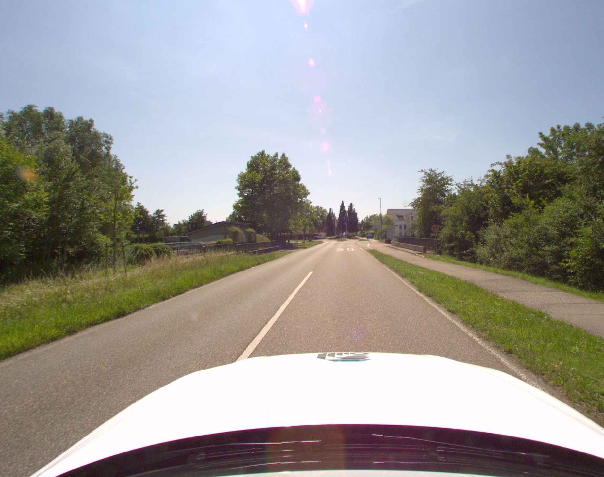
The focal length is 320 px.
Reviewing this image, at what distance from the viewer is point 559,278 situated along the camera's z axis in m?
10.1

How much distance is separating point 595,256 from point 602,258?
203 millimetres

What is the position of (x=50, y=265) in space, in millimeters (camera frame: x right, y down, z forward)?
(-14183, 1480, 20065)

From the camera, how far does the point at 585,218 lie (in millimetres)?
8883

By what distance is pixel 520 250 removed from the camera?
12.2 m

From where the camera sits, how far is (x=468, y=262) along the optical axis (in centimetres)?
1588

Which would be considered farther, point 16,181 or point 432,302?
point 16,181

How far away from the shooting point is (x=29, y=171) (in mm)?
17354

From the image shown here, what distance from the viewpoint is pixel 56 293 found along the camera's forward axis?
8.39 m

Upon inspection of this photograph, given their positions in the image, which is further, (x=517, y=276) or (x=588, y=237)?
(x=517, y=276)

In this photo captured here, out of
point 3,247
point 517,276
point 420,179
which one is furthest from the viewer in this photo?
point 420,179

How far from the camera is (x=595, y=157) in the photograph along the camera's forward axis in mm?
9129

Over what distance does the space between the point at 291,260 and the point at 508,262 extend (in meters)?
11.5

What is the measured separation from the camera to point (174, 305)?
7582 mm

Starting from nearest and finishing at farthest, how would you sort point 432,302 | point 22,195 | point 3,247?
point 432,302 → point 3,247 → point 22,195

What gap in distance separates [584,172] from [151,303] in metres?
13.6

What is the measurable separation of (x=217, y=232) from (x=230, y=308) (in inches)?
1685

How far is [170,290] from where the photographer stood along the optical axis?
8878 millimetres

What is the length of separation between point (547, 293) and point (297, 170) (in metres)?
37.4

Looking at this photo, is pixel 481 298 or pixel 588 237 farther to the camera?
pixel 588 237

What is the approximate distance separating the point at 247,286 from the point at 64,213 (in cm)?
1602

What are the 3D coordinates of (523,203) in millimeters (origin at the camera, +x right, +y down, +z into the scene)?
(9780, -1547, 12901)

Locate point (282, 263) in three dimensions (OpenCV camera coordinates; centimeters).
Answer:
(-92, 130, 1695)
